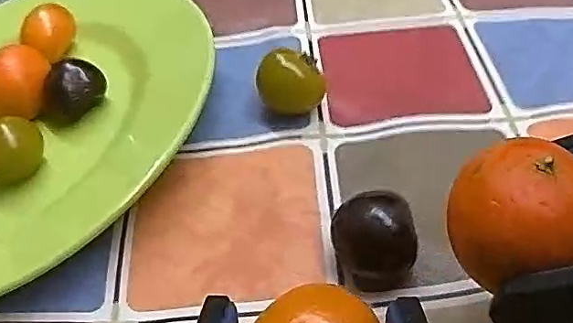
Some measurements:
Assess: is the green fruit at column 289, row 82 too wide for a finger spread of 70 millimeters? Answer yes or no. No.
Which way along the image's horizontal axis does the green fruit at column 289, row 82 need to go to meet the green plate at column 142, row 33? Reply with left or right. Left.
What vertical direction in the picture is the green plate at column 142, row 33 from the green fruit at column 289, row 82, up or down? Up.
